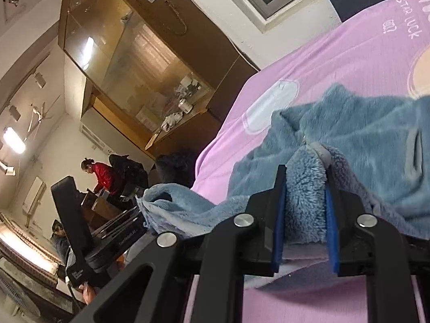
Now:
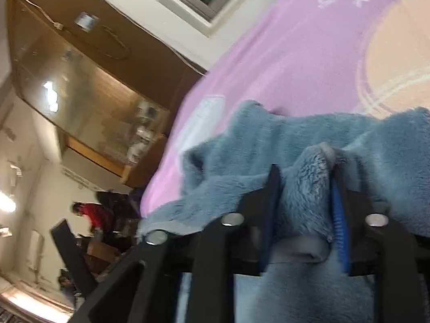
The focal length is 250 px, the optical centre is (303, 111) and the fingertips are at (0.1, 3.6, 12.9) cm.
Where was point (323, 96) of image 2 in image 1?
[385, 88]
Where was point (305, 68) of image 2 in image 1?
[373, 71]
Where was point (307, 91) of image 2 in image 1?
[374, 84]
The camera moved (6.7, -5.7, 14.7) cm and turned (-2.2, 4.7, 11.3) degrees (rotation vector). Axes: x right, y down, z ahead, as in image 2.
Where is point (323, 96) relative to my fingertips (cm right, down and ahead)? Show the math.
Same point in image 1: (385, 88)
Lens distortion: too large to triangulate
Depth ≈ 22.7 cm
Right of the camera = (x − centre x) × depth / focal length = (323 − 303) × 22.7 / 250 = 1.8 cm
Down from the camera = (y − centre y) × depth / focal length = (96 − 111) × 22.7 / 250 = -1.4 cm
Offset = (right, down, depth) − fingertips = (1.8, -1.4, 22.7) − (0.1, 3.6, 12.9) = (1.7, -5.0, 9.8) cm
Between the fingers? no
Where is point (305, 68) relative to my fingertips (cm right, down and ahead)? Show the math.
Same point in image 1: (373, 71)
Lens distortion: too large to triangulate
Depth ≈ 27.4 cm
Right of the camera = (x − centre x) × depth / focal length = (305 − 303) × 27.4 / 250 = 0.2 cm
Down from the camera = (y − centre y) × depth / focal length = (68 − 111) × 27.4 / 250 = -4.7 cm
Offset = (right, down, depth) − fingertips = (0.2, -4.7, 27.4) − (0.1, 3.6, 12.9) = (0.1, -8.3, 14.5) cm
Between the fingers? no
